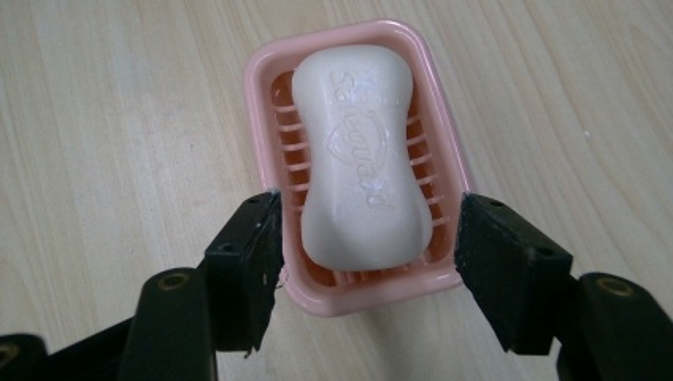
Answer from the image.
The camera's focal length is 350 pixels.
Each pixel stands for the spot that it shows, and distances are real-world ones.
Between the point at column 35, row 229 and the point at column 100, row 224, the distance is 3.3 cm.
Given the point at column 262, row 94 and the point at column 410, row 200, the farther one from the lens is the point at column 262, row 94.
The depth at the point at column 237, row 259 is 6.7 cm.
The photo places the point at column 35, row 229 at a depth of 17.2 cm.
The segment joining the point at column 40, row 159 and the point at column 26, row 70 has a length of 5.3 cm.
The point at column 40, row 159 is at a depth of 17.9 cm.
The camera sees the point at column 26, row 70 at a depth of 18.9 cm.
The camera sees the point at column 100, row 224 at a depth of 17.3 cm.
